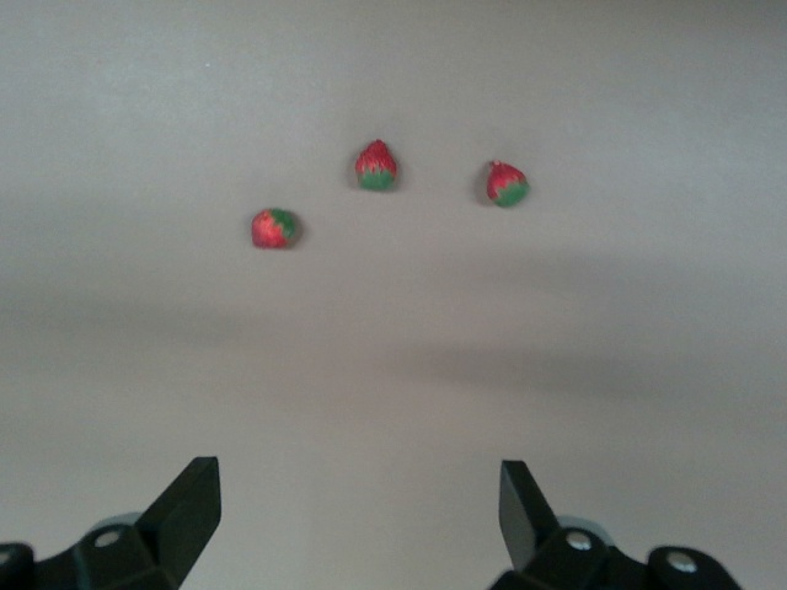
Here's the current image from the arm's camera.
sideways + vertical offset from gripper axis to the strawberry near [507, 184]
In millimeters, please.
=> Right 96mm and up 120mm.
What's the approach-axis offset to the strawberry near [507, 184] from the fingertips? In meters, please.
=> 0.207m.
